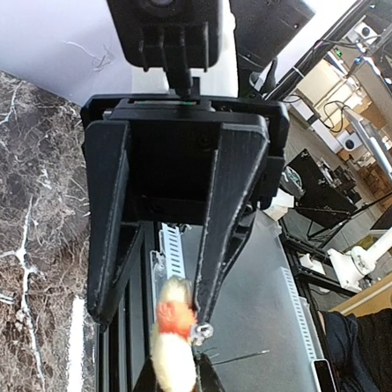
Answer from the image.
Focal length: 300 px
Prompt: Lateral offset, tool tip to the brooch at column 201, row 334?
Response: right by 8 mm

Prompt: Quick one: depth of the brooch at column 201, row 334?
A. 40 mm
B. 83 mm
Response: B

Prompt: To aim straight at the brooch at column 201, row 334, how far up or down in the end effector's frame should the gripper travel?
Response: up by 20 mm

